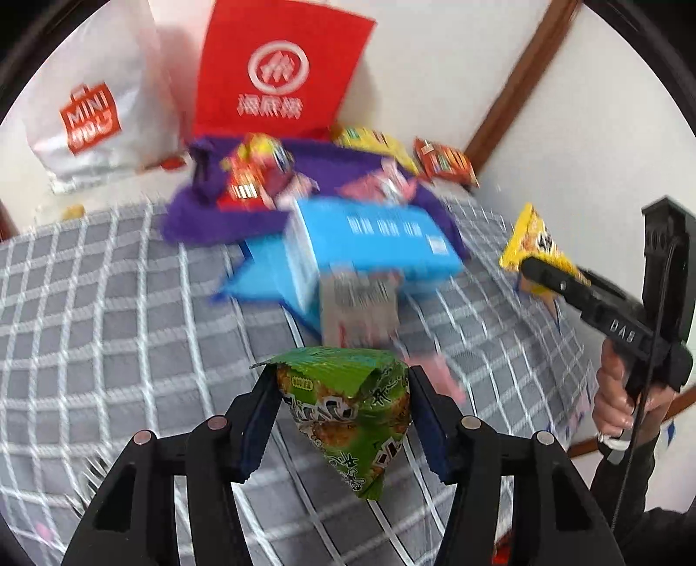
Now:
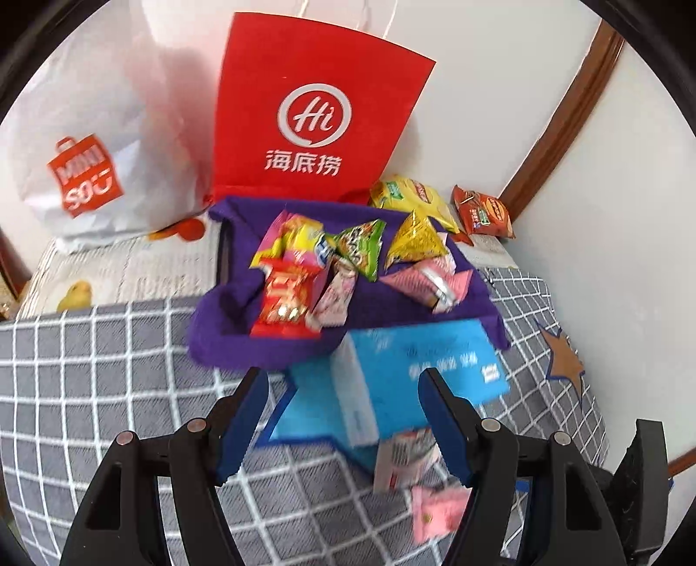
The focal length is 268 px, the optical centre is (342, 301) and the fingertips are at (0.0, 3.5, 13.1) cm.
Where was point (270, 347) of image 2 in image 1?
[231, 215]
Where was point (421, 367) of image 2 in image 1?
[363, 226]
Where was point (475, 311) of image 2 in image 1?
[421, 205]
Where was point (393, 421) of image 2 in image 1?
[333, 257]
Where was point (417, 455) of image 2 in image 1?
[364, 306]
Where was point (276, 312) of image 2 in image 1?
[238, 191]
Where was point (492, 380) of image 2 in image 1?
[441, 254]
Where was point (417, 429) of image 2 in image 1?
[358, 272]
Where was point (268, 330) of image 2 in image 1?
[231, 203]
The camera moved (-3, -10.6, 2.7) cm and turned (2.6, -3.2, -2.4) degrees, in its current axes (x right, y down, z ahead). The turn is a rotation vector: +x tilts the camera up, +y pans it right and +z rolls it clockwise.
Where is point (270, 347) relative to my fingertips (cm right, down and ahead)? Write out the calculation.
Same point in image 1: (231, 215)
Lens distortion: too large to triangulate
Depth ~ 20.1 cm
Right of the camera ~ -5.6 cm
Down from the camera ~ 3.5 cm
From the fingertips = (right, down, depth) - fingertips = (-5.6, 3.5, 20.1) - (0.0, 3.5, 13.1) = (-5.6, 0.0, 7.0) cm
Between the fingers? no
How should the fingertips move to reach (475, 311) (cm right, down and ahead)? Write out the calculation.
Same point in image 1: (421, 205)
Lens distortion: too large to triangulate
Depth ~ 32.3 cm
Right of the camera ~ 17.5 cm
Down from the camera ~ 1.3 cm
From the fingertips = (right, down, depth) - fingertips = (17.5, 1.3, 32.3) - (0.0, 3.5, 13.1) = (17.5, -2.2, 19.2) cm
Between the fingers? no
